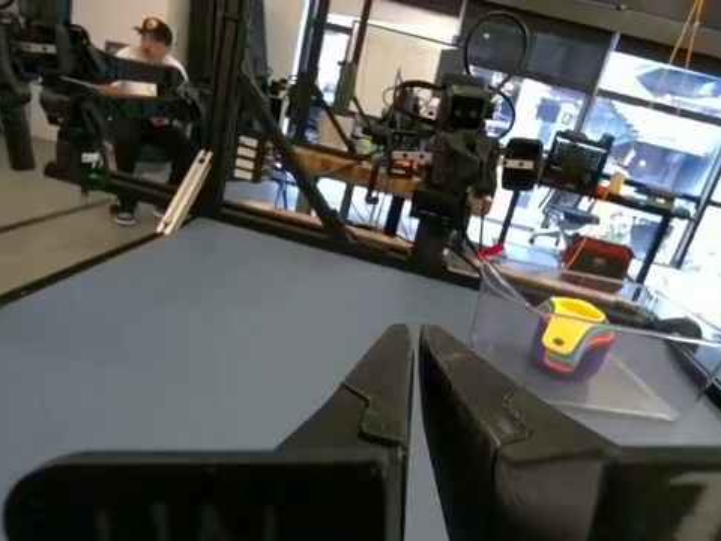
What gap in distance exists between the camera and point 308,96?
220.8cm

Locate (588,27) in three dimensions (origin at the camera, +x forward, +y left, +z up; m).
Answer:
(4.382, -2.094, 2.230)

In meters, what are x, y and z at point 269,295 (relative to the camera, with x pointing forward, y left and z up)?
(0.578, 0.105, -0.029)

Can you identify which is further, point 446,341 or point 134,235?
point 134,235

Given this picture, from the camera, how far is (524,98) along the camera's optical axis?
4.65 metres

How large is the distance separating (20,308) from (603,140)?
14.822 feet

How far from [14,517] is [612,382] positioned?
1.674 ft

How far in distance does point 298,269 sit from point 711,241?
5.10 metres

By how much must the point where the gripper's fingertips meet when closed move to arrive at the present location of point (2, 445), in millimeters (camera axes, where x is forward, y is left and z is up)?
(179, 221, -83)

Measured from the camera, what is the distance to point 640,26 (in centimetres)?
426.5

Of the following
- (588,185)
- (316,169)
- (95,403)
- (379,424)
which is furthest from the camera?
(588,185)

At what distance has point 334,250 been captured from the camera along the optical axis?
2.665 feet

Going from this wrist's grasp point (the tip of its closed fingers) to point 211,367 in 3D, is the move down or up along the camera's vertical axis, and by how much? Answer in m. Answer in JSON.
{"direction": "down", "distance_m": 0.062}

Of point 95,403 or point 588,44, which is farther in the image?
point 588,44

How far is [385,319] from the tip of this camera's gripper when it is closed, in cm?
47.9

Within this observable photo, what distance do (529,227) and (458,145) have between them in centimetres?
421.9

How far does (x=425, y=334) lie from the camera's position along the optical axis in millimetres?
97

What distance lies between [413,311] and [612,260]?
160.49 inches

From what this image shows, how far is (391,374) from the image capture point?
0.260 feet

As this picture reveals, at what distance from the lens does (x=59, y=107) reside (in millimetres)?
806

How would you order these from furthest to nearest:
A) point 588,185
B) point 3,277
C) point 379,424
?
point 588,185 → point 3,277 → point 379,424

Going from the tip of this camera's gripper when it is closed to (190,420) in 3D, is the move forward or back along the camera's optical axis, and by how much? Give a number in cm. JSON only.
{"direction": "forward", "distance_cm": 23.2}

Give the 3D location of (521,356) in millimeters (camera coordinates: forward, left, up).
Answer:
(484, -162, -86)

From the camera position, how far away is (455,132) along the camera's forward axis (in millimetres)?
570

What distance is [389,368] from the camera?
0.08 meters

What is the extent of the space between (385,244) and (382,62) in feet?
13.76
